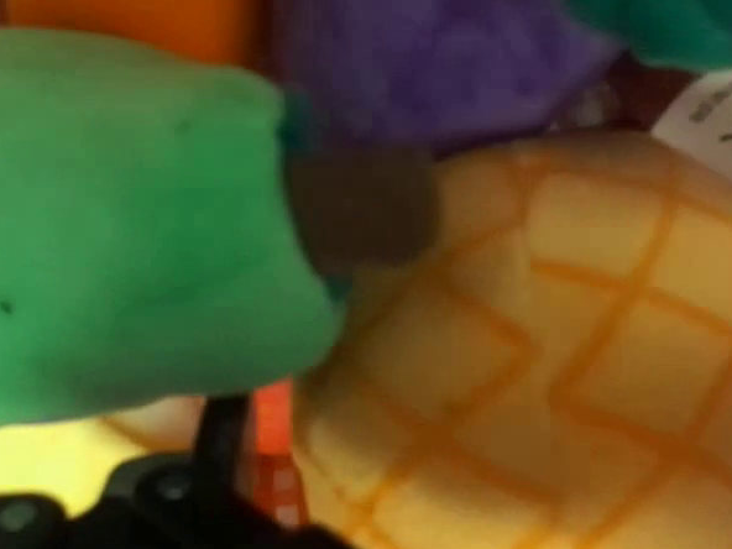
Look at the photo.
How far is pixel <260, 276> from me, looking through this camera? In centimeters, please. 11.4 cm
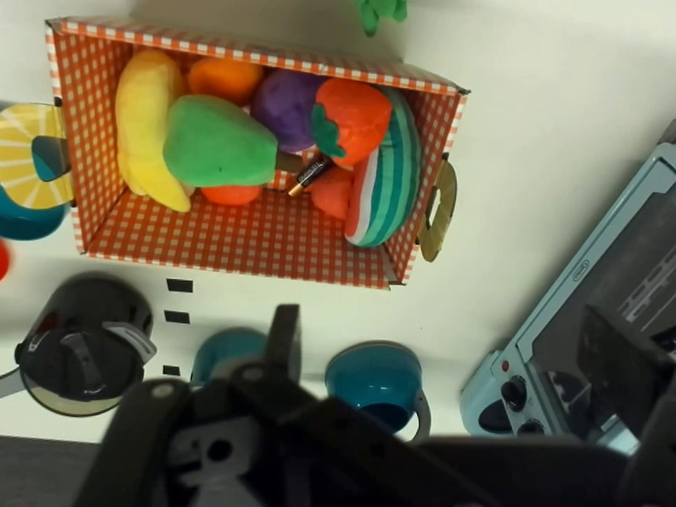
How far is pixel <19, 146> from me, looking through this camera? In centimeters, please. 32.8 cm
